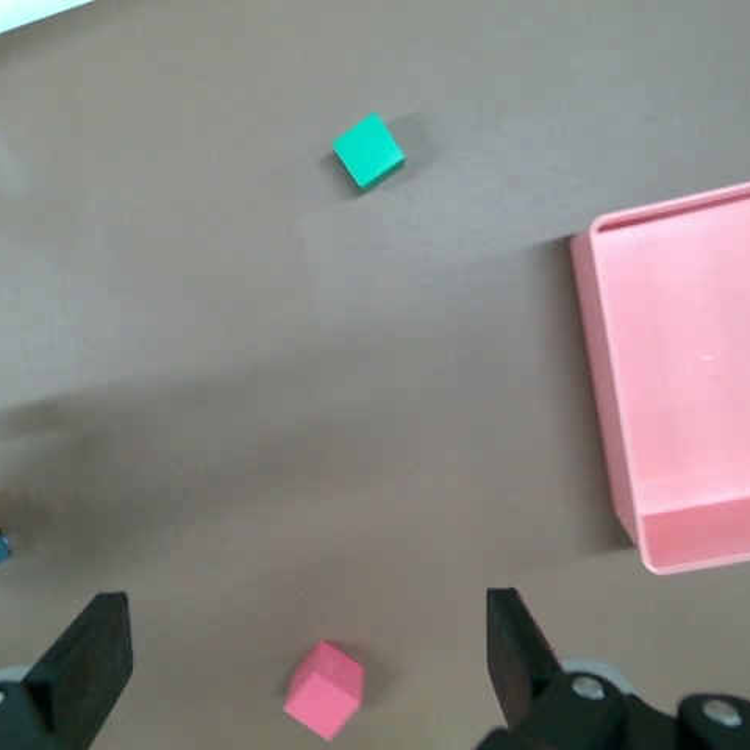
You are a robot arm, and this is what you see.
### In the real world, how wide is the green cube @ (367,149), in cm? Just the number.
5

